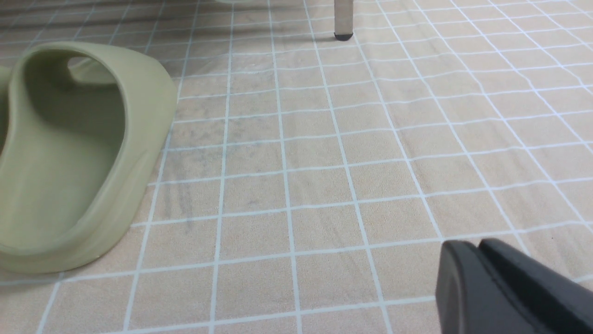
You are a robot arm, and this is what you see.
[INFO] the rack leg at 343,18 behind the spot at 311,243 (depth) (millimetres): 194
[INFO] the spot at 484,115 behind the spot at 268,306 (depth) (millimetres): 124
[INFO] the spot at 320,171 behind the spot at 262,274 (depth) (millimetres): 65
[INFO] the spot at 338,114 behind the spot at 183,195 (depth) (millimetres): 67
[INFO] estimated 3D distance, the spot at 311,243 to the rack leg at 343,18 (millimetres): 293
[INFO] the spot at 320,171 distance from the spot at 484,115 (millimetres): 157
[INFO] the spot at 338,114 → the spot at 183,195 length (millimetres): 154
